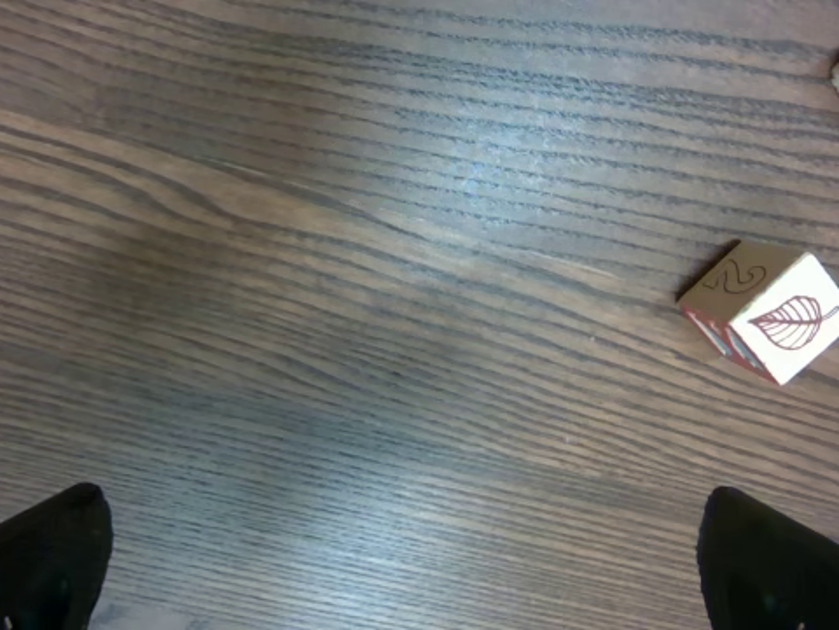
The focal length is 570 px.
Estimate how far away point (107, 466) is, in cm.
19.4
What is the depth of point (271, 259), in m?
0.182
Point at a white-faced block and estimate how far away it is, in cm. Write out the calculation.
Position in the image: (769, 308)
Edge pixels: (725, 258), (814, 357)
Span in the image = sqrt((814 - 725)**2 + (357 - 258)**2) = 133 px
True span ~ 3.9 cm
Distance from the camera = focal length * true span / span in the image = 570 * 3.9 / 133 = 16.7 cm
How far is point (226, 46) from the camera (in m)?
0.167
